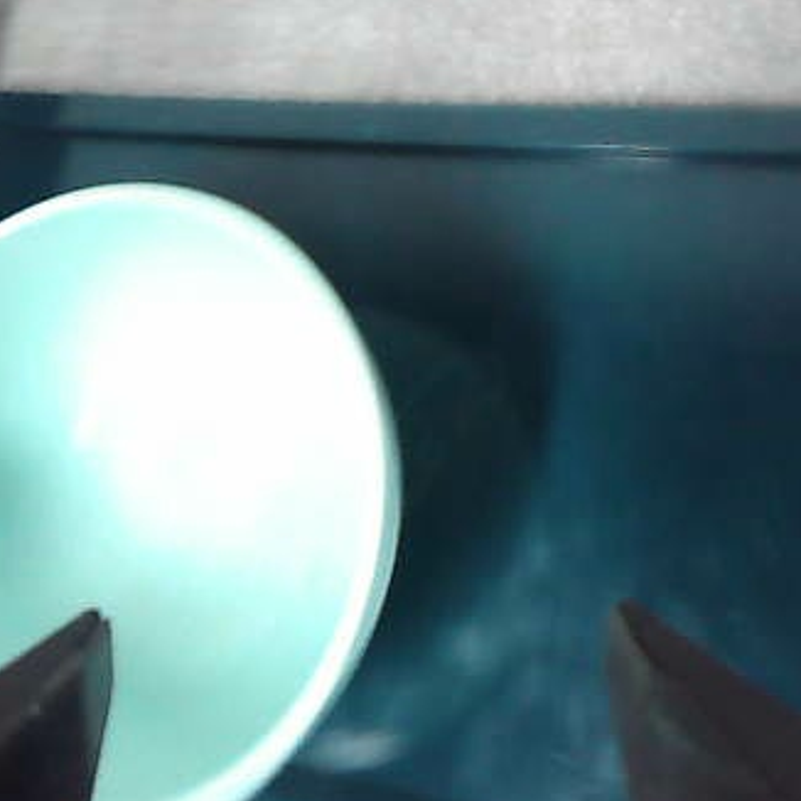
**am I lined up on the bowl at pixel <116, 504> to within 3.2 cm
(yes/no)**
no

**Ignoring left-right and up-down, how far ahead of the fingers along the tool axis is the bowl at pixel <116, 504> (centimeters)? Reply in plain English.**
13.1 cm from the fingertips.

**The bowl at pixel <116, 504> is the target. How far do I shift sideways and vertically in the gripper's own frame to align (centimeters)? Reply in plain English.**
Go 5.7 cm left and 5.2 cm down.

